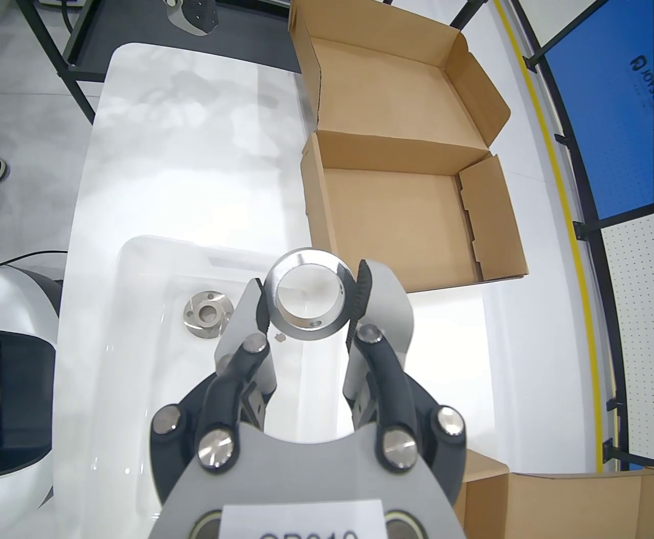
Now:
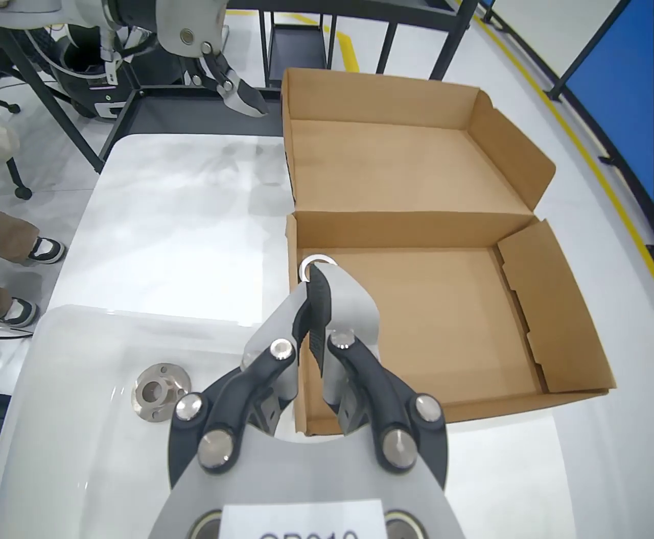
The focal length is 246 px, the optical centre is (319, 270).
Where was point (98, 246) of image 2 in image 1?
[116, 172]
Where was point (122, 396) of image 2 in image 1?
[172, 318]
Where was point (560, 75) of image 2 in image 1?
[540, 46]
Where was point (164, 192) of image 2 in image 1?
[179, 120]
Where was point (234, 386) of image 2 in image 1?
on the gripper
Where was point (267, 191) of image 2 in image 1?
[285, 133]
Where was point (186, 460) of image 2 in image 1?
on the gripper
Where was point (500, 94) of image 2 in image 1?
[483, 53]
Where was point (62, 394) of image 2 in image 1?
[108, 315]
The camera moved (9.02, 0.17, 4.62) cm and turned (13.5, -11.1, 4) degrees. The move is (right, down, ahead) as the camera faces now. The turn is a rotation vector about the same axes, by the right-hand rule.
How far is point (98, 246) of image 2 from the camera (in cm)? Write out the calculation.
In image 1: (116, 172)
Lens distortion: too large to triangulate
Depth by eye ≈ 30.5 cm
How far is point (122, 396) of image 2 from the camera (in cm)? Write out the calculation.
In image 1: (172, 318)
Lens distortion: small
Without the rotation = (172, 318) rotated by (-13.5, 11.1, -4) degrees = (228, 384)
Parallax in x = 228 - 122 = 106 px
Pixels from centre = 228 - 319 = -91 px
Depth = (focal length × move right - pixels from centre × move ahead) / parallax = (246 × 9.02 - (-91) × 4.62) / 106 = (2218.92 - (-420.42)) / 106 = 2639.34 / 106 = 24.9 cm
